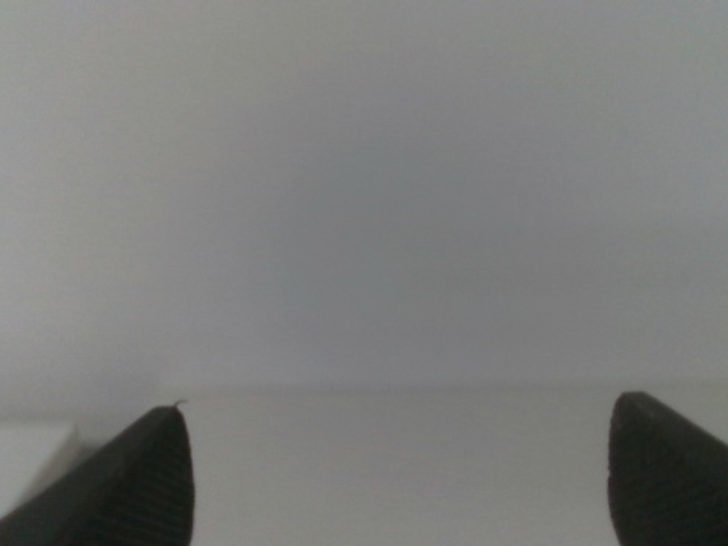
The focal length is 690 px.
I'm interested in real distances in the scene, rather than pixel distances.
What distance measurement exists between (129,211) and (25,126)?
0.373ft

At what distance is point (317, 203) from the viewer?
2.115 feet

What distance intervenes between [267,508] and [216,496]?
48 millimetres

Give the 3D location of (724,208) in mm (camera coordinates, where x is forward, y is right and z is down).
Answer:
(648, 342, -61)

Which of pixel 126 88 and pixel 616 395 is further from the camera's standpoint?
pixel 616 395

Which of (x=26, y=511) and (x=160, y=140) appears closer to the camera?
(x=26, y=511)

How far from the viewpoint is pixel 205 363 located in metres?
0.700

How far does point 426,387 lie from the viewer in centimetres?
70.9

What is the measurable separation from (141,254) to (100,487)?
60.1 centimetres

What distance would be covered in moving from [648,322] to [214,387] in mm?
443

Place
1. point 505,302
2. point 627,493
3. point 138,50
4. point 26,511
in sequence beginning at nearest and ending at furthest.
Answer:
point 26,511 < point 627,493 < point 138,50 < point 505,302

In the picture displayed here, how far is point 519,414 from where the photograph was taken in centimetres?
65.7

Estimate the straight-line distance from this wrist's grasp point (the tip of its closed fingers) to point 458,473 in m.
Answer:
0.477

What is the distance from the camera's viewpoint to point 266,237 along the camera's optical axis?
656 mm

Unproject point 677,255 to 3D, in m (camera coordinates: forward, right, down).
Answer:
(0.661, 0.303, -0.017)

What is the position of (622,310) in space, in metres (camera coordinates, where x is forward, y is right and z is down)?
(0.677, 0.256, 0.037)

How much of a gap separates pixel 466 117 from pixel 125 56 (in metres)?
0.303

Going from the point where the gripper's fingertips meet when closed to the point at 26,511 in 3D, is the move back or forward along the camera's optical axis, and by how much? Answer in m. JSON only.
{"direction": "back", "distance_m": 0.035}

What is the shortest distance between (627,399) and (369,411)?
57.2 cm

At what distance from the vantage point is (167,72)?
60.7cm

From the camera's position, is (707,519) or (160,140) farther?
(160,140)

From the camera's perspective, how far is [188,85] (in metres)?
0.610

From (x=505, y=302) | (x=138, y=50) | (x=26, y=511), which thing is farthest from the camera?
(x=505, y=302)

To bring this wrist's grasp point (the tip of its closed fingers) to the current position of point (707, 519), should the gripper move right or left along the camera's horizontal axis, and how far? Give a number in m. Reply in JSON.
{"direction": "right", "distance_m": 0.037}

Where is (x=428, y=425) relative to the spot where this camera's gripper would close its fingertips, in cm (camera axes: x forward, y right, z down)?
(52.3, 5.4, 11.2)

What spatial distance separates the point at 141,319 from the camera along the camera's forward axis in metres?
0.684

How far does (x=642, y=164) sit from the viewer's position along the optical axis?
2.079 feet
